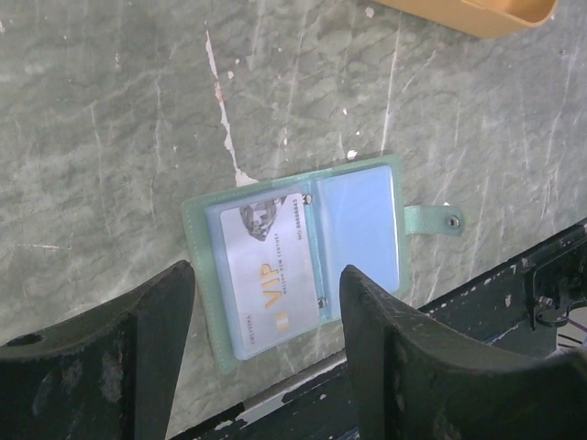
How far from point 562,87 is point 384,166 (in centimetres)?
25.2

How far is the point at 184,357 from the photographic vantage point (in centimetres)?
22.6

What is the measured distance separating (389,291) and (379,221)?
0.178 feet

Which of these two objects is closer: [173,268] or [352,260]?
[173,268]

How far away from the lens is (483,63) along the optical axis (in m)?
0.33

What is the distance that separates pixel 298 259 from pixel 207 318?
64 mm

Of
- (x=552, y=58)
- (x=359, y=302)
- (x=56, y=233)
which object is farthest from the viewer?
(x=552, y=58)

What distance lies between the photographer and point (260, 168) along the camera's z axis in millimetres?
236

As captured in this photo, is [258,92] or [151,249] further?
[258,92]

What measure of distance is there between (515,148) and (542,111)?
0.172 feet

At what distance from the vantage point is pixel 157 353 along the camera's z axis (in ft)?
0.34

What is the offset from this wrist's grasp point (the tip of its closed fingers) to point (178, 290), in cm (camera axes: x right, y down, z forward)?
(-2.6, 0.4, -2.4)

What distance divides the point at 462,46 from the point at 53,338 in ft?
1.11

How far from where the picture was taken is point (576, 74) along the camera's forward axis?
1.326 feet

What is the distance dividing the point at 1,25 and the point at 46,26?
0.056 ft

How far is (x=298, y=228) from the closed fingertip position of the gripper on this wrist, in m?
0.09

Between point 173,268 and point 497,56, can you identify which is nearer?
point 173,268

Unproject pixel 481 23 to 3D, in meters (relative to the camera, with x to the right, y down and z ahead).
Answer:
(0.139, -0.145, 0.294)

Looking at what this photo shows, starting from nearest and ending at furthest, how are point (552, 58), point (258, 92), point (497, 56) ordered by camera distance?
point (258, 92) < point (497, 56) < point (552, 58)

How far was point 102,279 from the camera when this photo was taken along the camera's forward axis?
0.649 ft

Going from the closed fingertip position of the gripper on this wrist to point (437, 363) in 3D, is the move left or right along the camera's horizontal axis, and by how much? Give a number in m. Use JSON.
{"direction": "right", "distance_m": 0.032}

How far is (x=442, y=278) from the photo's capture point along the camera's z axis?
0.33m

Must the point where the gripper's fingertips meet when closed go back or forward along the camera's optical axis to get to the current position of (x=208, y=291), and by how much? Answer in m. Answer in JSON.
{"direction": "forward", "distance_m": 0.067}

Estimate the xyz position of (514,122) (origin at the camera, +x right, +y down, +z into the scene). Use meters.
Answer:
(0.198, -0.088, 0.360)

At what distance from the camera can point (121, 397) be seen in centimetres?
8.1

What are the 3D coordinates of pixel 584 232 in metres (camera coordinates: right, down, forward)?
(0.325, 0.014, 0.447)

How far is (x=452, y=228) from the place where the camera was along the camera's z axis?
0.28 m
